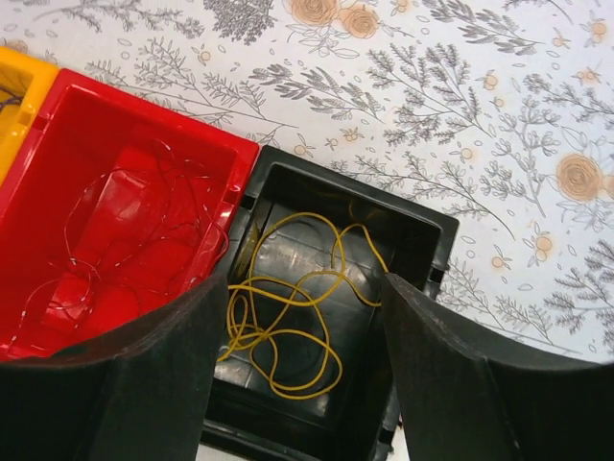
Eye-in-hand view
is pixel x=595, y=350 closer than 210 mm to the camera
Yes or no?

No

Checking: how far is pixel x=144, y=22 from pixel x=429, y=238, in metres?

0.276 m

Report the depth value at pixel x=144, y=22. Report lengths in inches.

11.7 in

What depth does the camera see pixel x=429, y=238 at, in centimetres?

22.1 cm

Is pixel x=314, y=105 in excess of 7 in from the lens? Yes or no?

Yes

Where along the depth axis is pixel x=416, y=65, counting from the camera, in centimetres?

31.1 cm

